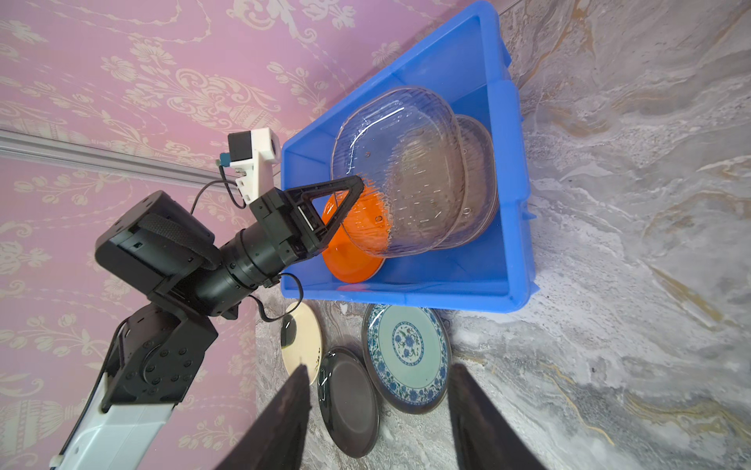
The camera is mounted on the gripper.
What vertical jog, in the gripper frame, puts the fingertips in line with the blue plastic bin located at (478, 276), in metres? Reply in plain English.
The up/down move of the end effector in its own frame that lines it up with the blue plastic bin located at (478, 276) is 0.09 metres down.
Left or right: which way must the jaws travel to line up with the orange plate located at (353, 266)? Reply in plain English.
To reach the orange plate located at (353, 266), the hand has to go left.
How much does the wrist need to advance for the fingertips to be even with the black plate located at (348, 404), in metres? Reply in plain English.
In the gripper's forward direction, the gap from the tips to the black plate located at (348, 404) measures 0.21 metres.
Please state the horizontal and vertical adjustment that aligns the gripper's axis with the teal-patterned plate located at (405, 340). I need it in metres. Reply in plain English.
The alignment correction needed for the teal-patterned plate located at (405, 340) in the gripper's own frame is 0.04 metres to the right and 0.21 metres down.
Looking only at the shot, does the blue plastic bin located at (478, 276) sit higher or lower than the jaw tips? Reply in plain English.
The blue plastic bin located at (478, 276) is higher in the shot.
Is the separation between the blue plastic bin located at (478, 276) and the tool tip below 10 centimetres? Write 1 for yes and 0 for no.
0
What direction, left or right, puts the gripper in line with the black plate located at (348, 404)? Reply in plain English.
The black plate located at (348, 404) is positioned to the gripper's left.
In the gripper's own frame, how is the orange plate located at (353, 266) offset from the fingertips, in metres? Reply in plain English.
Using the gripper's own axes, the move from the fingertips to the orange plate located at (353, 266) is 0.04 metres to the left, 0.15 metres down and 0.29 metres forward.
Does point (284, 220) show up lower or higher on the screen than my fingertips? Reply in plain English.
In the shot, point (284, 220) appears higher than the fingertips.
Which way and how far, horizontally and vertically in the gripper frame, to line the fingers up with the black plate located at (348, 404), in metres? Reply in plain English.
To line the gripper up with the black plate located at (348, 404) in its own frame, it should move 0.05 metres to the left and 0.35 metres down.
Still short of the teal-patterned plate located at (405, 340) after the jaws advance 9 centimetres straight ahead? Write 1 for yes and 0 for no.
1
